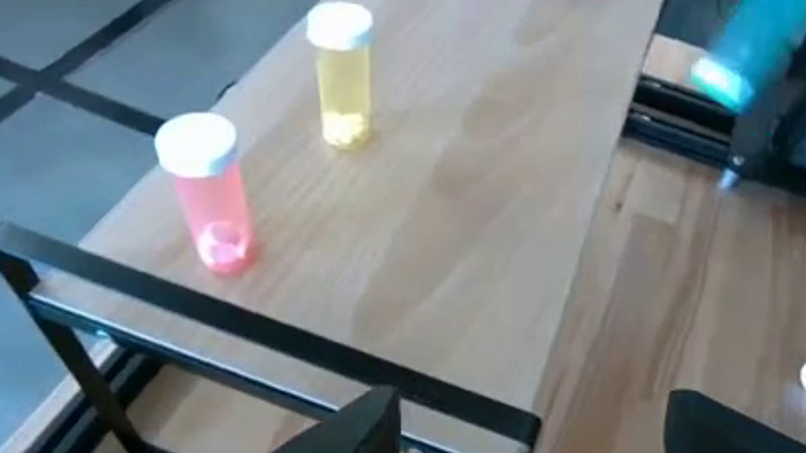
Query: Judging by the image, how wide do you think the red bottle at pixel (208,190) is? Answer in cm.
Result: 2.3 cm
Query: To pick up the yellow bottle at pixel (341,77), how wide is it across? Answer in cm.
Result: 2.4 cm
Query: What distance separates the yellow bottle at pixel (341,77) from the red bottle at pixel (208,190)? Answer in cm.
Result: 9.3 cm
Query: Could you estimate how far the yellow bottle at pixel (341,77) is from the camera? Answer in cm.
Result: 29.3 cm
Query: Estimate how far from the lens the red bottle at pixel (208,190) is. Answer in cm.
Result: 23.2 cm
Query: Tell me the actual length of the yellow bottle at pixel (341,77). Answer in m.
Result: 0.067 m
